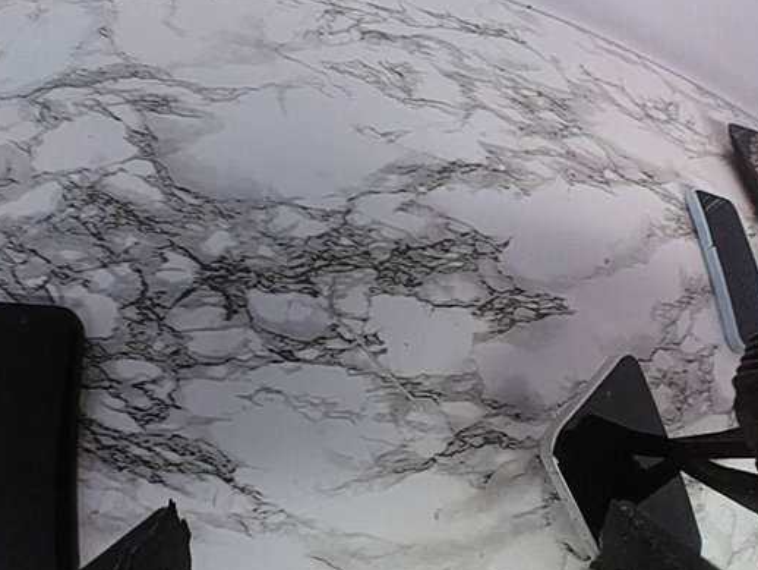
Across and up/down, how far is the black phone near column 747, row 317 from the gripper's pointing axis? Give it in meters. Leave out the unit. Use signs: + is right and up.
[0.29, -0.08]

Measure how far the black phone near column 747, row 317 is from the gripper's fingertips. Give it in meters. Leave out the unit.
0.38

